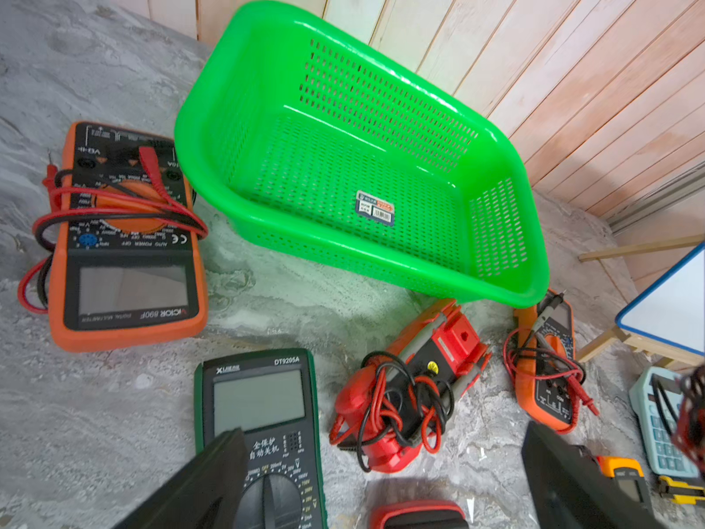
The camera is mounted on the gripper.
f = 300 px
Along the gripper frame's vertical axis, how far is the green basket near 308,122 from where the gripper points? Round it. Up 0.08 metres.
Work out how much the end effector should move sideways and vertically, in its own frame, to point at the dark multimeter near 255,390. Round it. Left 0.10 metres, down 0.09 metres.
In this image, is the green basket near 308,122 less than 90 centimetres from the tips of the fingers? Yes.
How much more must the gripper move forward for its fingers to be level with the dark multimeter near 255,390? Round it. 0.10 metres.
